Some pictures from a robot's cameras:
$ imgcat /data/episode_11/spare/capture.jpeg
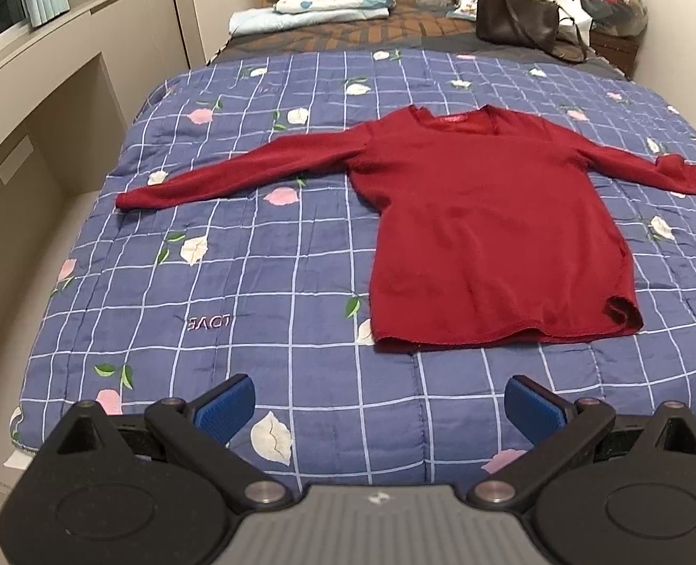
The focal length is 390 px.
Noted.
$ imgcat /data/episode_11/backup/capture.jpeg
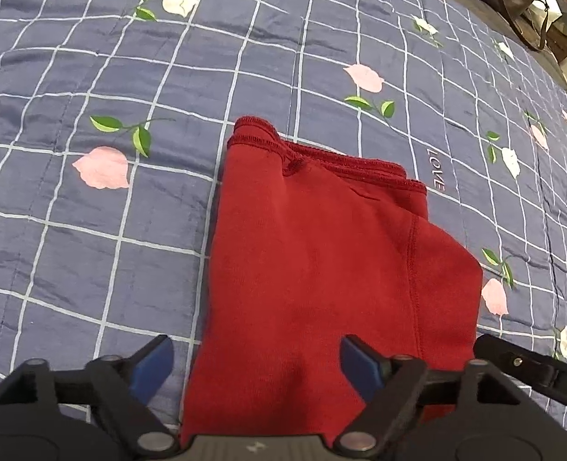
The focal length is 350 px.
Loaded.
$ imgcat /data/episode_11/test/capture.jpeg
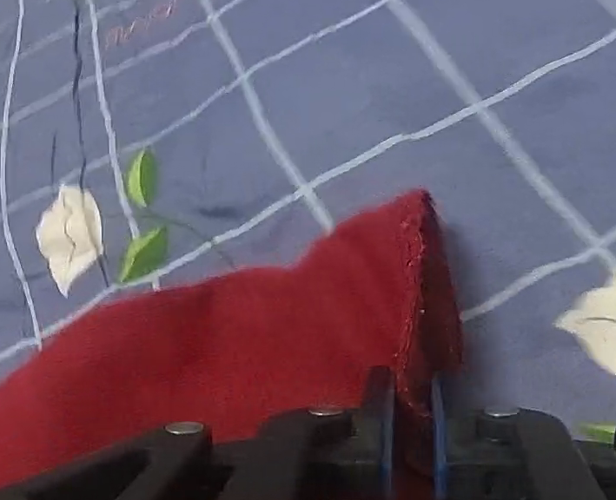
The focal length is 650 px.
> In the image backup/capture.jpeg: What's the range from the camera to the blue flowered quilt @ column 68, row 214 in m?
0.242
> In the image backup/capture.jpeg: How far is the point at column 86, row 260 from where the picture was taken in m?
0.236
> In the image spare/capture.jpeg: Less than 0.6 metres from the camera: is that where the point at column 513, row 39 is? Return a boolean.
False
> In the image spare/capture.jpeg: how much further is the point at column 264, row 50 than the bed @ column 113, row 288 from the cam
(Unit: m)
0.629
